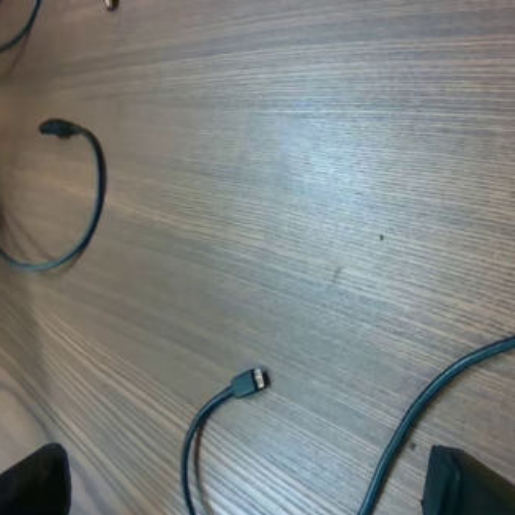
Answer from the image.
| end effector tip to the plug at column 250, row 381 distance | 25.0 centimeters |
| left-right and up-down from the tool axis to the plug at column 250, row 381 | left: 0.6 centimeters / down: 13.1 centimeters |
